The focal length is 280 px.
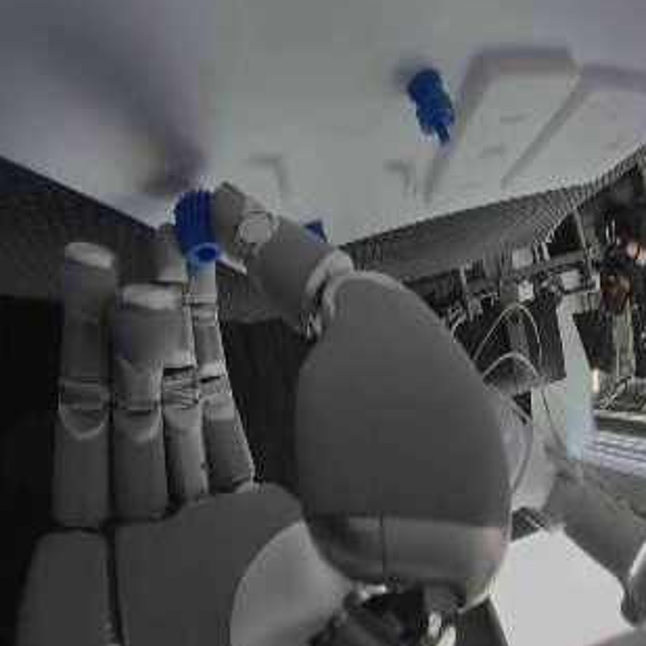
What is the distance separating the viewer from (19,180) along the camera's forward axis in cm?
6.0

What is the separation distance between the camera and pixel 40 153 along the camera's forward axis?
0.055 m

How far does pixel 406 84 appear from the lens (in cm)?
9.0

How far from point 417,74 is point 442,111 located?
14 millimetres

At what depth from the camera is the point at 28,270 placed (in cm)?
11.4

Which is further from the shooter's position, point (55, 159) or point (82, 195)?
point (82, 195)

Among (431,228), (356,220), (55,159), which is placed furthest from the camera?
(431,228)

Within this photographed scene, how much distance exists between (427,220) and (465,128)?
5.92 inches

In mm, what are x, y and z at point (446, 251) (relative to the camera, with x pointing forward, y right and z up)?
(409, 188, 84)

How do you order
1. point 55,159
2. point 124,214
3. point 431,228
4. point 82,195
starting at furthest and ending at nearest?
point 431,228 > point 124,214 > point 82,195 > point 55,159

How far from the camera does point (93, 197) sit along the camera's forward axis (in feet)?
0.290

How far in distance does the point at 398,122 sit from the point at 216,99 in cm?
7.6

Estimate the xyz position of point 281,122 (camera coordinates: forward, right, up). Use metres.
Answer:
(0.094, -0.013, 0.060)

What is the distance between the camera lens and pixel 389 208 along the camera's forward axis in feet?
0.659

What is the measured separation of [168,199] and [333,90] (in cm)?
8.3

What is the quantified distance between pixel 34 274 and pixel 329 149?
19.9 centimetres

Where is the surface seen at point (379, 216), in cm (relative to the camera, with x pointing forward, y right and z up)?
(21.1, 4.5, 6.4)

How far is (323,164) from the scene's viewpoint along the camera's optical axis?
128mm

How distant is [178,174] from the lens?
0.100m

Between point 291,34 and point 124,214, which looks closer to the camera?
point 291,34

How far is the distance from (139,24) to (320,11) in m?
0.046

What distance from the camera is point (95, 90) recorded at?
0.050 m

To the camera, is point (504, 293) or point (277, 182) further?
point (504, 293)
